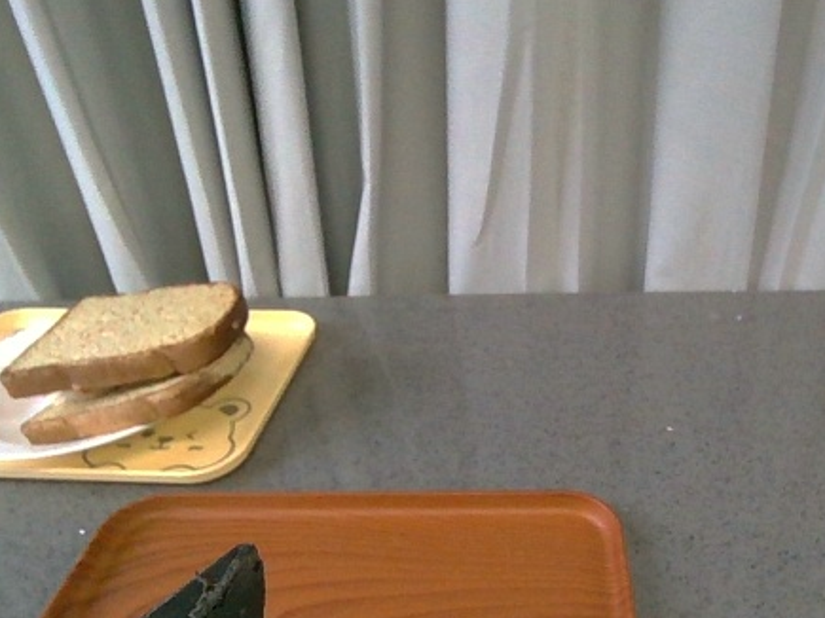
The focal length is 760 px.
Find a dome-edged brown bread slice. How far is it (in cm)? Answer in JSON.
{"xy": [165, 332], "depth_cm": 49.5}
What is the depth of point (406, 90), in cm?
61.7
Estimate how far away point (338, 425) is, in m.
0.538
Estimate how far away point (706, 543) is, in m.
0.436
